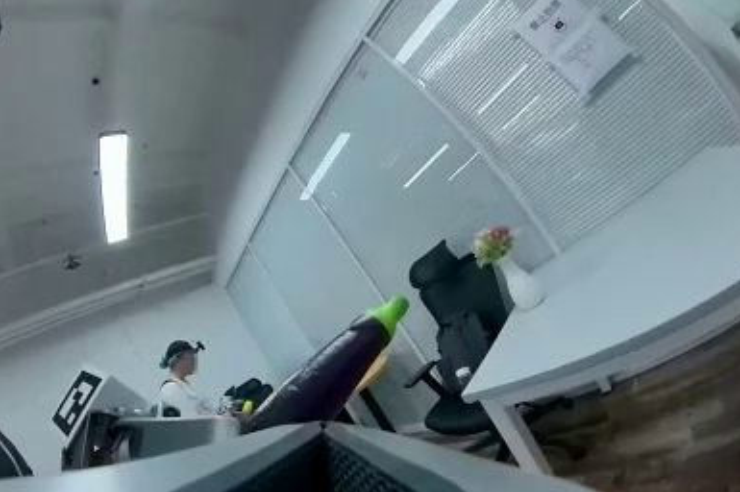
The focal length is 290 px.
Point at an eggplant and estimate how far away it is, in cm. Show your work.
Position in the image: (333, 356)
Edges: (317, 353), (354, 392)
Apparent span = √((354 − 317)² + (392 − 353)²) = 54 px
Physical span ≈ 3.3 cm
Distance = focal length × physical span / apparent span = 290 × 3.3 / 54 = 17.7 cm
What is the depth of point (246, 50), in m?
2.084
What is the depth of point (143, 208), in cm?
313.1
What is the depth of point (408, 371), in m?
2.094
